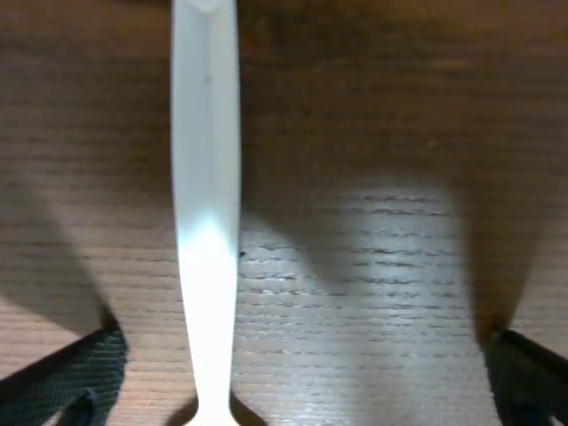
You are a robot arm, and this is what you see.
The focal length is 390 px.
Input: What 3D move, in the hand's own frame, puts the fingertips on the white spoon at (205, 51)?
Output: 1.3cm to the left, 6.9cm up and 0.8cm back
